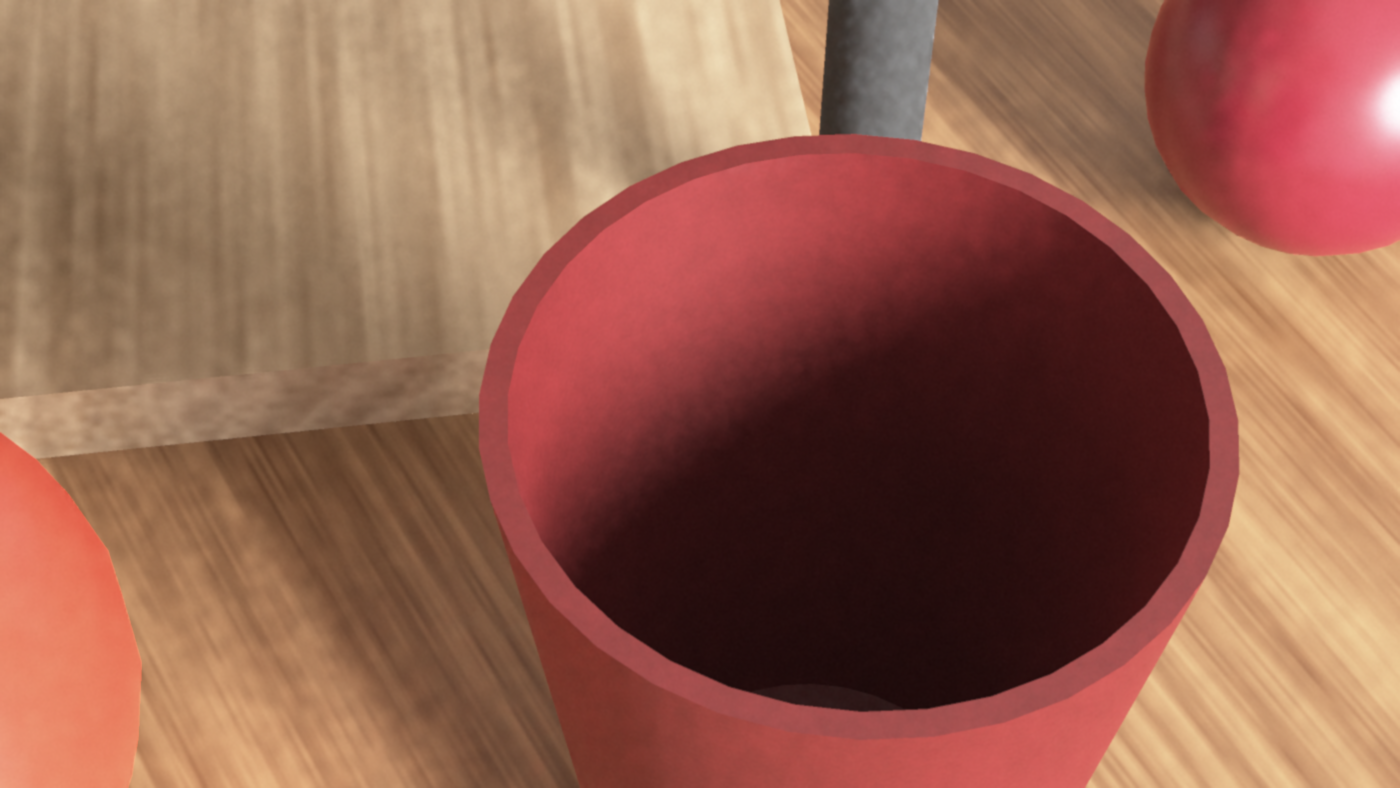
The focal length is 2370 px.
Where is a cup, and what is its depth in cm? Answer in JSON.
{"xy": [852, 471], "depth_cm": 30.5}
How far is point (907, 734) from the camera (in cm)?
22.2
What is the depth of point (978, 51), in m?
0.42
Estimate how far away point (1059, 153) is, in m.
0.41
